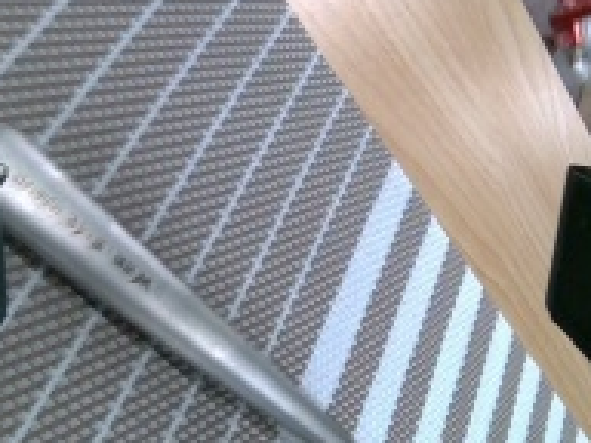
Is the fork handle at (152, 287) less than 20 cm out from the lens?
yes
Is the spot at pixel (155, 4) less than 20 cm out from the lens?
yes
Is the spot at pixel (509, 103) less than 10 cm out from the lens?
no
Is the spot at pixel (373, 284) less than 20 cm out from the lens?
yes
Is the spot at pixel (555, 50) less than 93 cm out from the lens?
no
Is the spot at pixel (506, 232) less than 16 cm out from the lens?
no
